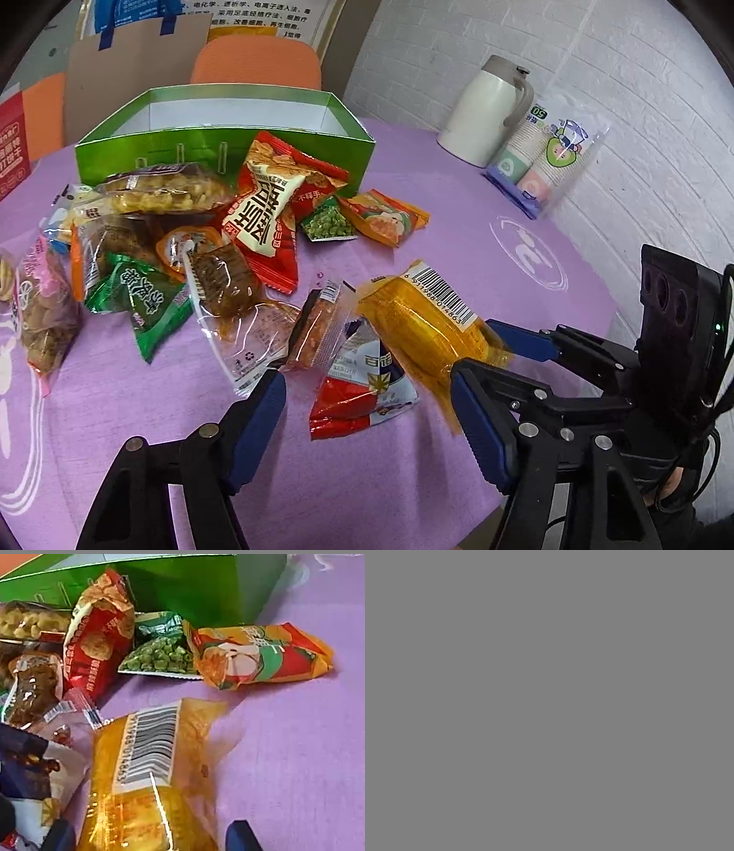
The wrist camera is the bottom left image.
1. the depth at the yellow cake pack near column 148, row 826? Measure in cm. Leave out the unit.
10.6
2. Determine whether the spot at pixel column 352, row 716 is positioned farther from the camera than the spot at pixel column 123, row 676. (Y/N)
N
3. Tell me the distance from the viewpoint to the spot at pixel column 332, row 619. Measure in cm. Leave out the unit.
26.7
